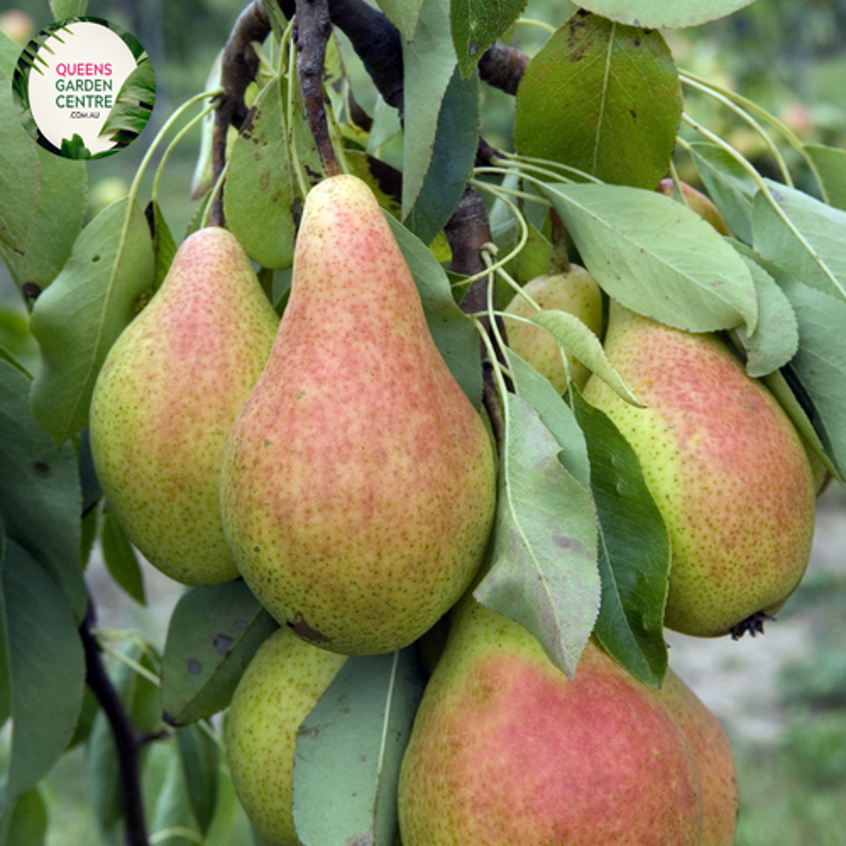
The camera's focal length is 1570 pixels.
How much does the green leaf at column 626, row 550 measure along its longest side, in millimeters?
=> 75 millimeters
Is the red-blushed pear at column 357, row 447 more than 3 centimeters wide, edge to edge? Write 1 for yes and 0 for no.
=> 1
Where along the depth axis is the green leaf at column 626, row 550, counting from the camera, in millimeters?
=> 394 millimeters
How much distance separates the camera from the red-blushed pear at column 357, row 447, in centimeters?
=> 36.0 centimeters
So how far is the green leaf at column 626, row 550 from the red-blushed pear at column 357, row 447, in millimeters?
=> 79 millimeters
